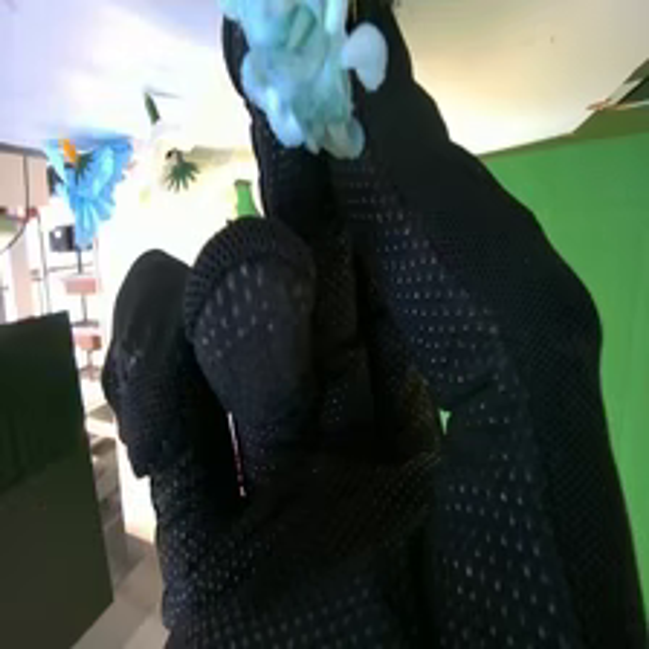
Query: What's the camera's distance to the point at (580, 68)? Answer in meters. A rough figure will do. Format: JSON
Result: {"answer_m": 0.16}
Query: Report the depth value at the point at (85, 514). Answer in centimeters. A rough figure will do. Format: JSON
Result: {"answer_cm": 62}
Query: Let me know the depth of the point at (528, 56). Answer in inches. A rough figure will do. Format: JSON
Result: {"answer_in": 6}
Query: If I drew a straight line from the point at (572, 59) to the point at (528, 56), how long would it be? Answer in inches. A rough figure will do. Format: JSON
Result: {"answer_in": 1}
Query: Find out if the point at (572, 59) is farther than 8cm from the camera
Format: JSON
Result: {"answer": true}
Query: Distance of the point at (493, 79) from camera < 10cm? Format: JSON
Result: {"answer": false}
